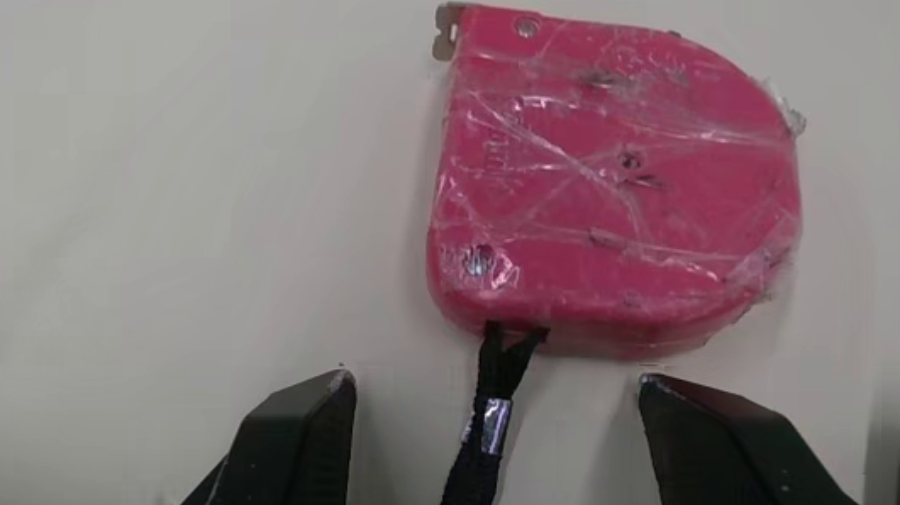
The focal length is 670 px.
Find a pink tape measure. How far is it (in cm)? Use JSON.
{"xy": [609, 187], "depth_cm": 10.5}
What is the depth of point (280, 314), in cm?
11.3
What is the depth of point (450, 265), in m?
0.099
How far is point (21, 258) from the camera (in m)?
0.116
